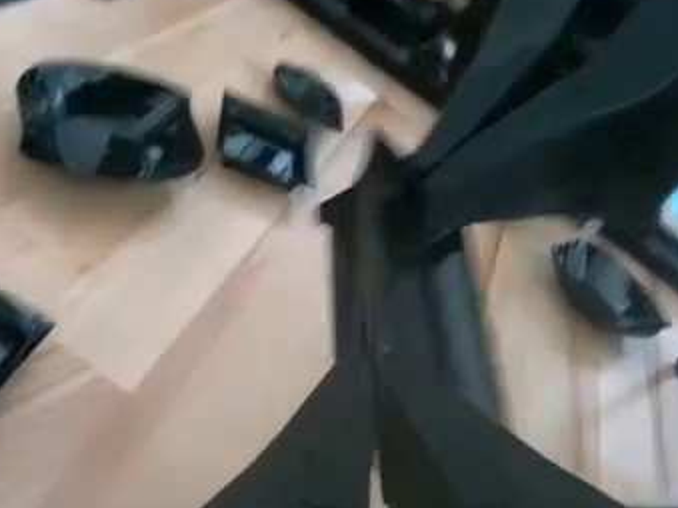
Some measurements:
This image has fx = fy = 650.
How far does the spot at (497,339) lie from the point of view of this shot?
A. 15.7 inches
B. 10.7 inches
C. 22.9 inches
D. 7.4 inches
A
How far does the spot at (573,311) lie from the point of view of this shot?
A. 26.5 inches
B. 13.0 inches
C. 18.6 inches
C
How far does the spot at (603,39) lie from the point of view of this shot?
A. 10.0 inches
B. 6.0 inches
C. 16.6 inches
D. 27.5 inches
B
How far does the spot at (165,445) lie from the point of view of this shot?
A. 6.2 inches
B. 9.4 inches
B
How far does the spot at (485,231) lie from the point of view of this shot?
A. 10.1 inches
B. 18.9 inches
B
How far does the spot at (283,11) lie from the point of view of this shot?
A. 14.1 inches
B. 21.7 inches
B
